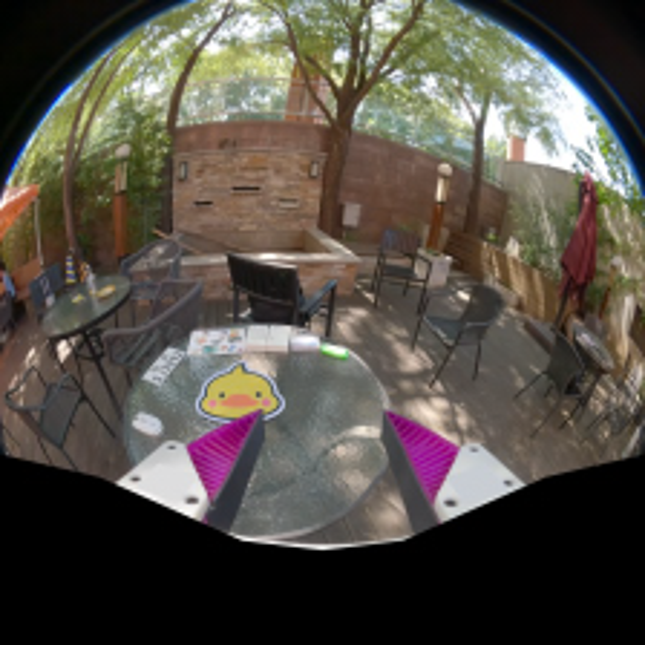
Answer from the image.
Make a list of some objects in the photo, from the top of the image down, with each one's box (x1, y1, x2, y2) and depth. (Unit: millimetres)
1. lamp post: [426, 164, 452, 248]; 3378 mm
2. black metal chair: [371, 230, 432, 308]; 4045 mm
3. black metal chair: [118, 239, 181, 325]; 2248 mm
4. black metal chair: [227, 253, 337, 337]; 1373 mm
5. black metal chair: [104, 279, 202, 380]; 932 mm
6. black metal chair: [412, 285, 504, 386]; 1711 mm
7. white box: [265, 325, 291, 351]; 879 mm
8. white box: [245, 325, 271, 351]; 873 mm
9. green object: [320, 343, 348, 360]; 869 mm
10. round glass table: [124, 351, 389, 541]; 548 mm
11. yellow duck cutout: [196, 363, 285, 420]; 666 mm
12. white box: [115, 441, 207, 521]; 69 mm
13. white box: [435, 443, 524, 521]; 70 mm

